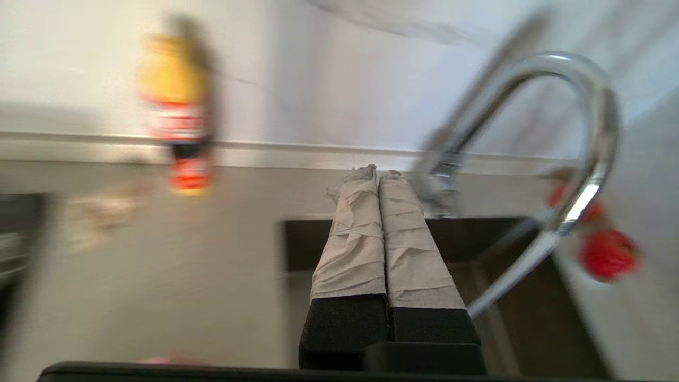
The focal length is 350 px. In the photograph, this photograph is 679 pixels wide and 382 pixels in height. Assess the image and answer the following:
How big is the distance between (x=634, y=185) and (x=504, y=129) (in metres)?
0.260

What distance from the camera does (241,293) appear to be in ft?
1.432

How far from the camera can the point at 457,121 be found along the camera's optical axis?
0.529 metres

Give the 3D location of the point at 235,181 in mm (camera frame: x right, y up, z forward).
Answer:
(-157, 21, 505)

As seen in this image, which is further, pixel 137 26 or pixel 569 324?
pixel 569 324

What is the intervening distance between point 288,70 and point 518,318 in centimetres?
63.6

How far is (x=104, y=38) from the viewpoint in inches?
13.08

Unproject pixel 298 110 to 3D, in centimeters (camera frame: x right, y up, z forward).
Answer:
(-5.7, 11.3, 45.4)

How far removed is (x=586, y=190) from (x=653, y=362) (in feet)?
1.493

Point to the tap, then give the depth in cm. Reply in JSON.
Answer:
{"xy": [603, 135], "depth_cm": 29.9}

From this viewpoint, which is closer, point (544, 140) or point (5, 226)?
point (5, 226)

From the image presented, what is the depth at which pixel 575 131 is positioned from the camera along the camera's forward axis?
0.607 metres

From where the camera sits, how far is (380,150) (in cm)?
55.2

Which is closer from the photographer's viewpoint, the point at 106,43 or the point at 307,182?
the point at 106,43

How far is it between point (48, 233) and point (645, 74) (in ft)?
2.740

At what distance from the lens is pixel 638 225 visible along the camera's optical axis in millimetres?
589

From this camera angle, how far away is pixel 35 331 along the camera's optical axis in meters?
0.356

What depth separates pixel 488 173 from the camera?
2.145ft
